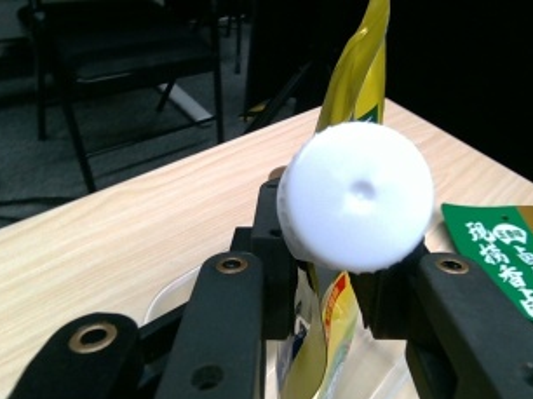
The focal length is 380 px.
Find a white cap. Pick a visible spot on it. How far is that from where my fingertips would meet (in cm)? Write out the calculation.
Where the fingertips would meet: pixel (327, 215), depth ≈ 11.2 cm
White cap: pixel (354, 196), depth ≈ 6.6 cm
Ahead = object depth - fingertip depth = 6.6 - 11.2 = -4.6 cm
Right of the fingertips ≈ 0.1 cm
Down from the fingertips ≈ -0.4 cm
Total distance = √(ahead² + right² + down²) = √((-4.6)² + 0.1² + (-0.4)²) = 4.6 cm
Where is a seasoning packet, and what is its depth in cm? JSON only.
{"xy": [521, 239], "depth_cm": 36.0}
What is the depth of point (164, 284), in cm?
26.1
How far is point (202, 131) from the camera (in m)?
1.442
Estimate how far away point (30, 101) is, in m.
1.367
